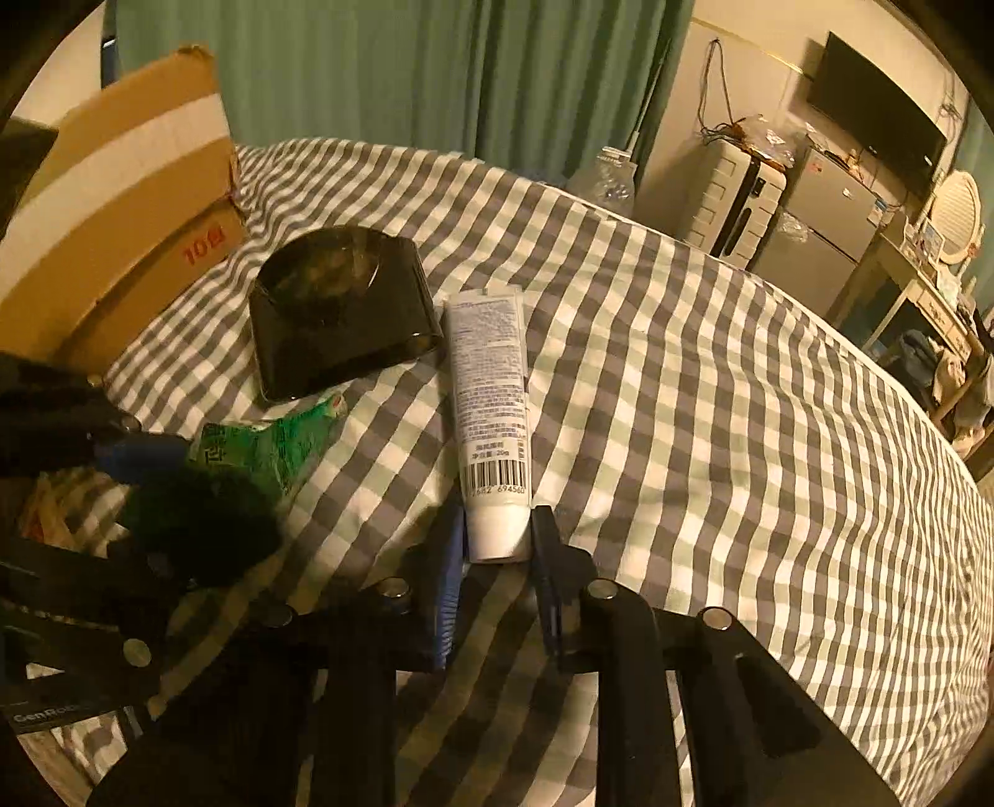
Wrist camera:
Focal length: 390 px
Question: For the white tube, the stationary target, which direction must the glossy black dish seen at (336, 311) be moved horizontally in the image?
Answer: right

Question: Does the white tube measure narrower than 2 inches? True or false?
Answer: true

